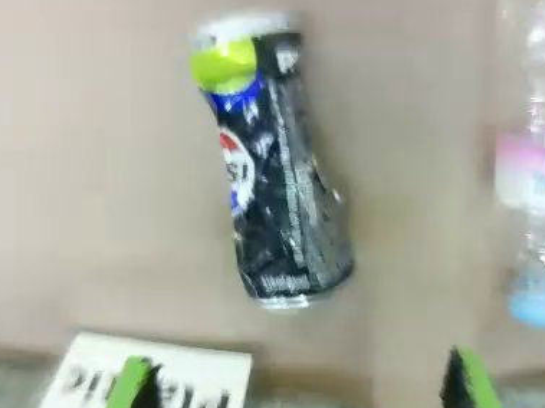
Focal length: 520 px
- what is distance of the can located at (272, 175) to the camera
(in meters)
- Roughly 0.227 m.
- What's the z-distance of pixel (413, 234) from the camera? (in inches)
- About 10.9 in from the camera.
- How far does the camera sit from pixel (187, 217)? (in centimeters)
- Its depth is about 28.5 cm.
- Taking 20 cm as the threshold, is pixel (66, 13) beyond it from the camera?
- yep
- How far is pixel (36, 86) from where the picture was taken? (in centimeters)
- About 27.5 cm.
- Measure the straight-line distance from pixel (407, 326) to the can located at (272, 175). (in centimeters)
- About 13.0 cm.
